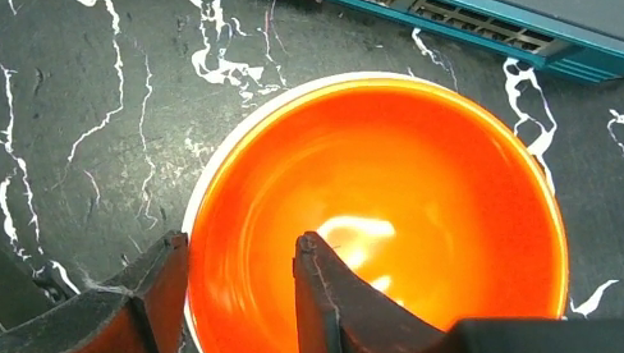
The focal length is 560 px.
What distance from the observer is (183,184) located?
0.236 metres

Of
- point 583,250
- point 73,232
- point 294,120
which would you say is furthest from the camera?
point 583,250

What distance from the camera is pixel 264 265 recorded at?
0.606ft

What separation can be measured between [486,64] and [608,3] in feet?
0.175

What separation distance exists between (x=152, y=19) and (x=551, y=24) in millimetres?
162

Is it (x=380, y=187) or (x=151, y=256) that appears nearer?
(x=151, y=256)

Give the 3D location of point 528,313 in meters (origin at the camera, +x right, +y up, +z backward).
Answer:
(0.066, -0.042, -0.175)

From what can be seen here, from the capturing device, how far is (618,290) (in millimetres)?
260

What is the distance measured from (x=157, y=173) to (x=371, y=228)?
0.098 metres

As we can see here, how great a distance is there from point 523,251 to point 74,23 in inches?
7.84

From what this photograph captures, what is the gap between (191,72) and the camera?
0.239 m

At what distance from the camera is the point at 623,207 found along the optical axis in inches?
10.33

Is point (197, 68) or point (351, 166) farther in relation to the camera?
point (197, 68)

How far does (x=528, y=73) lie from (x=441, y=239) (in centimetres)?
10.9

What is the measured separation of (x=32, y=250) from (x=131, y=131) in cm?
6.6

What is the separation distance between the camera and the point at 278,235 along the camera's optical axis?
0.614ft

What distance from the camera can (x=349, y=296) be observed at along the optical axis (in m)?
0.098

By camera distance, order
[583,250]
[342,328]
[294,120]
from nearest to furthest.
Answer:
[342,328] → [294,120] → [583,250]

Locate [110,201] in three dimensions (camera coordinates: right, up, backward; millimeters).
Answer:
(-87, -11, -232)

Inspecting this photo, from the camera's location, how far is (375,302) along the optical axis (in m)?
0.096

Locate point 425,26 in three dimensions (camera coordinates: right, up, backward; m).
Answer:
(0.049, 0.066, -0.250)

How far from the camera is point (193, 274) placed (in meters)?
0.157

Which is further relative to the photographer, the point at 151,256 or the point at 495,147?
the point at 495,147
